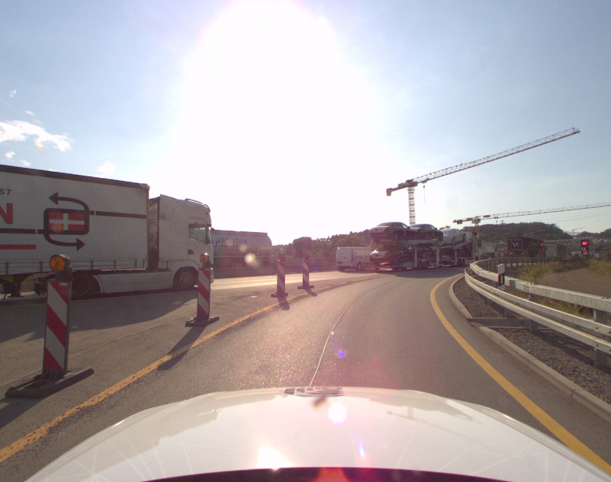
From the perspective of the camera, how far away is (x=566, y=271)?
114 feet

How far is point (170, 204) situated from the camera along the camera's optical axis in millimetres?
14055

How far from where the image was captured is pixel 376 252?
2653cm

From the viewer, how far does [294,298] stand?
38.1 feet

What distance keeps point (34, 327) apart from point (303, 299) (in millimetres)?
6793

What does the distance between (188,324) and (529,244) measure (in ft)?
201

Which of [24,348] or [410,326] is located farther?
[410,326]

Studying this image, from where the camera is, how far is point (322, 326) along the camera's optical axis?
7162 millimetres

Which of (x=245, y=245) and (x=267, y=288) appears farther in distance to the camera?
(x=245, y=245)

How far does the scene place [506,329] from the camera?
6.74 m

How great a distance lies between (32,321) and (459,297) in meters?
11.2

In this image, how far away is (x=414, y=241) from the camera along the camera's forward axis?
28280 mm

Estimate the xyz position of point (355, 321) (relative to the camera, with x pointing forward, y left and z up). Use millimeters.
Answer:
(7781, -1122, -1754)

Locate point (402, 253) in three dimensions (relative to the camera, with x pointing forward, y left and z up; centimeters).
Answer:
(2749, -755, -101)

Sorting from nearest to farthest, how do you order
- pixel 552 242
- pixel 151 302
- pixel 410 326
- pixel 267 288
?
pixel 410 326
pixel 151 302
pixel 267 288
pixel 552 242

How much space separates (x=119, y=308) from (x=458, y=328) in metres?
8.41

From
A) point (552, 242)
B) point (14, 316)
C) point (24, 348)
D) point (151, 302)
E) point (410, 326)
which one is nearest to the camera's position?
point (24, 348)

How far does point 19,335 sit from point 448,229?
35303 millimetres

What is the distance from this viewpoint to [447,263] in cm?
3531

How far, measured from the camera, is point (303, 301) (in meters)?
10.8

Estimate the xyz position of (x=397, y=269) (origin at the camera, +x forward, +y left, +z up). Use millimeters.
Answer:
(30103, -7879, -2415)

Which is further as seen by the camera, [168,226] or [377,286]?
[377,286]

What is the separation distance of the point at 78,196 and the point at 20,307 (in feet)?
12.1
